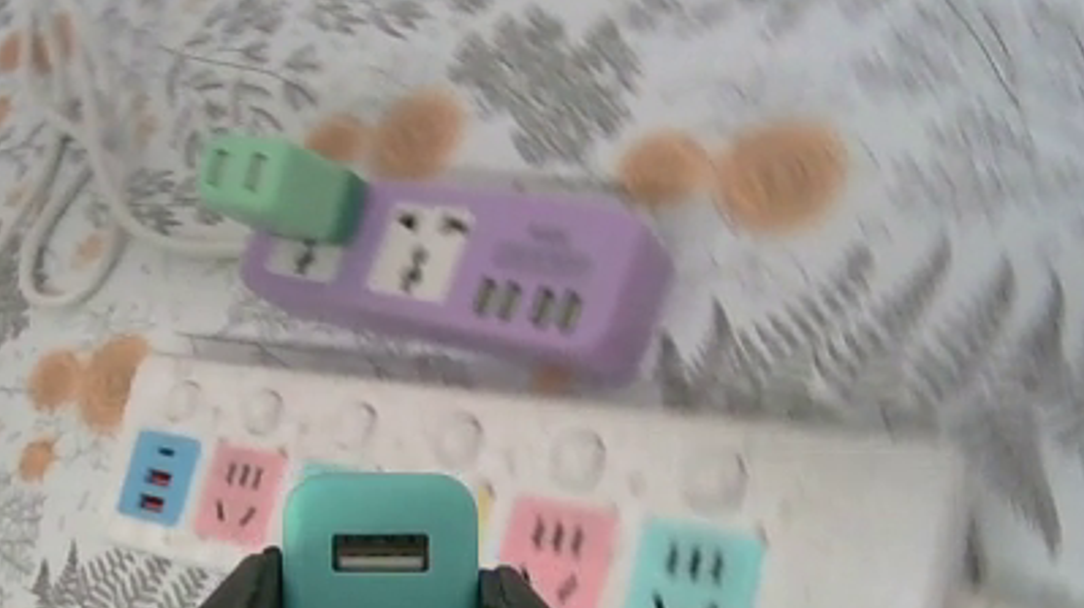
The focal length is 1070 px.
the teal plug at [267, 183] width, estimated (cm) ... 3
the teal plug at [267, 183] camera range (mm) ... 353
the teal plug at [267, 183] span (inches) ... 2
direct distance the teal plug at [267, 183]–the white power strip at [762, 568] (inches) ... 8
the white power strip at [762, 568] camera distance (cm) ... 28
